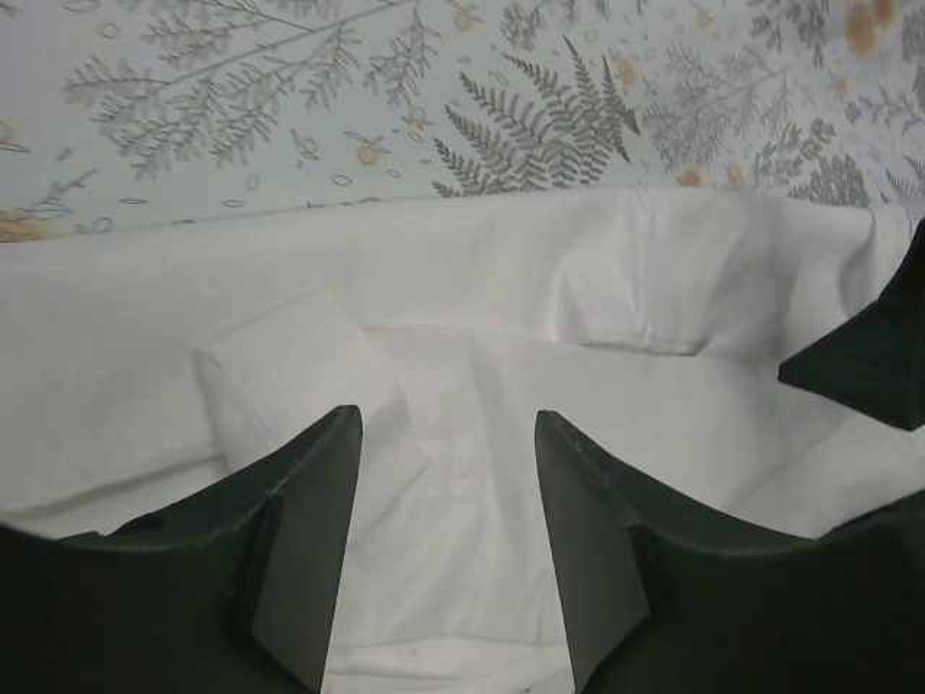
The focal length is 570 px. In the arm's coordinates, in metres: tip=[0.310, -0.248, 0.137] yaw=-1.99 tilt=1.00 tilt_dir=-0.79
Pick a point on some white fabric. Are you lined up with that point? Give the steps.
White fabric: at (473, 300)
Where the gripper would land if lowered straight down: (327, 398)
Error right in the picture ≈ 0.069 m
Error up in the picture ≈ 0.046 m
Picture right, in the arm's axes = (cos(yaw), sin(yaw)) = (cos(-1.99), sin(-1.99)) = (-0.407, -0.913)
Picture up, in the arm's axes = (-sin(yaw), cos(yaw)) = (0.913, -0.407)
Move = error right · picture right + error up · picture up = 0.069 · (-0.407, -0.913) + 0.046 · (0.913, -0.407) = (0.014, -0.082) m
New position = tip + move = (0.310, -0.248) + (0.014, -0.082) = (0.324, -0.330) m
Distance to move = √(0.014² + (-0.082)²) = 0.083 m
Lined up (within 0.02 m)? 0.083 ≥ 0.02, so no
